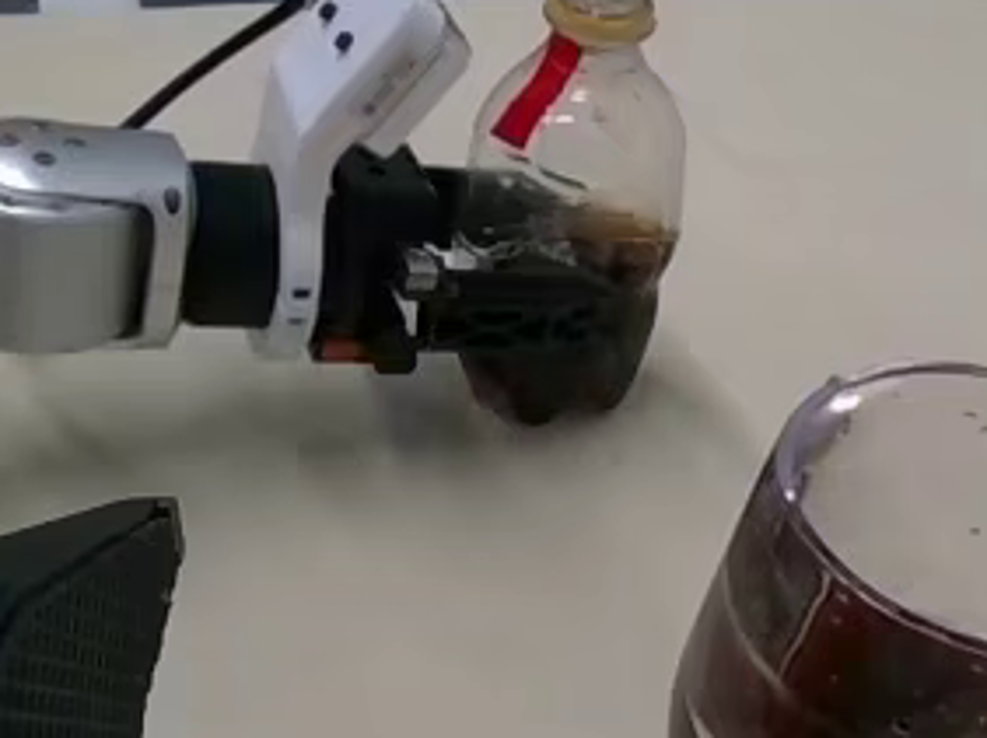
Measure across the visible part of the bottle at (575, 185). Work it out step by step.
Physical size ≈ 6.6 cm
Endpoints: (472, 166), (681, 206)
Size in the image = √((681 - 472)² + (206 - 166)²) = 213 px
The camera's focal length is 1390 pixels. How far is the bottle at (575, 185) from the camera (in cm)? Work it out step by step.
Depth = focal length · physical size / size in the image = 1390 · 6.6 / 213 = 43.1 cm
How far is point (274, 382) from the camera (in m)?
0.468
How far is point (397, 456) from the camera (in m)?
0.446
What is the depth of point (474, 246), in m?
0.411
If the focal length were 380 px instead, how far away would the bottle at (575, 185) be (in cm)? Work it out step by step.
Depth = focal length · physical size / size in the image = 380 · 6.6 / 213 = 11.8 cm
